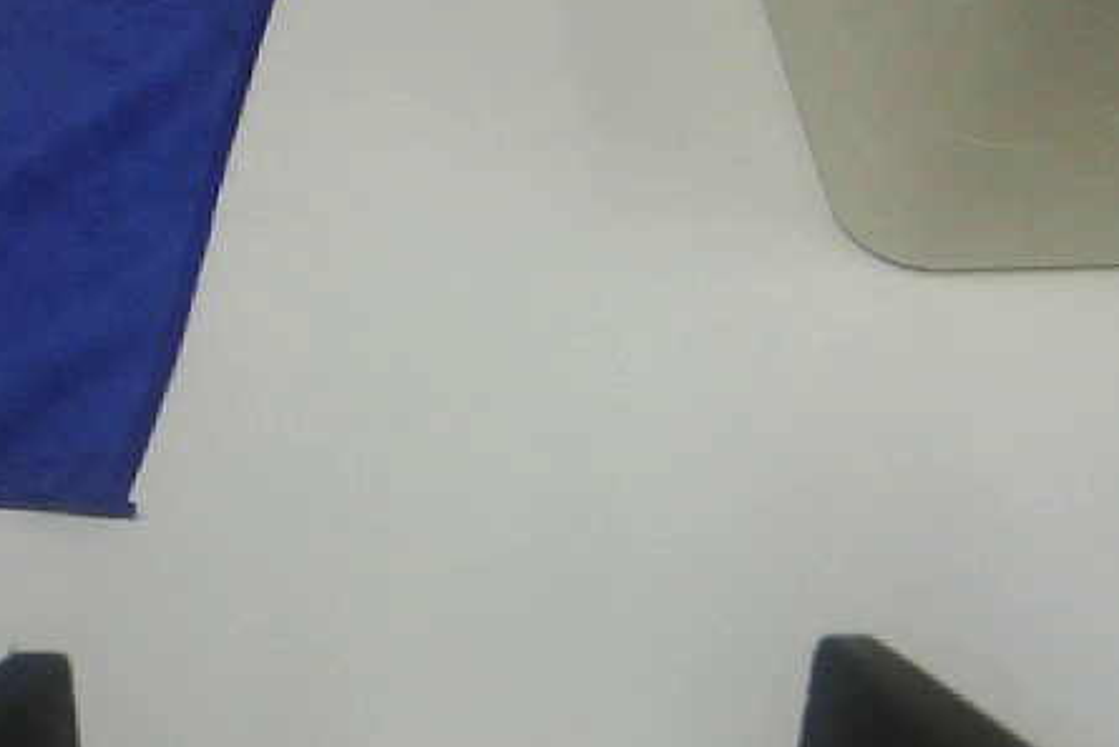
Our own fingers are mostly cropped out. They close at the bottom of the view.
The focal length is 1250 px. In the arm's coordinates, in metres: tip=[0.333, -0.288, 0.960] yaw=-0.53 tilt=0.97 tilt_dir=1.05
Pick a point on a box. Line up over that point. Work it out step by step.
Box: at (1012, 51)
Going straight down, the gripper lands: below the image
Error right in the image ≈ 0.160 m
Error up in the image ≈ 0.230 m
Image right, in the arm's axes = (cos(yaw), sin(yaw)) = (cos(-0.53), sin(-0.53)) = (0.863, -0.506)
Image up, in the arm's axes = (-sin(yaw), cos(yaw)) = (0.506, 0.863)
Move = error right × image right + error up × image up = 0.160 × (0.863, -0.506) + 0.230 × (0.506, 0.863) = (0.254, 0.118) m
Target = tip + move = (0.333, -0.288) + (0.254, 0.118) = (0.587, -0.170) m
Distance to move = √(0.254² + 0.118²) = 0.280 m
Lined up to begin with (within 0.02 m)? 0.280 ≥ 0.02, so no
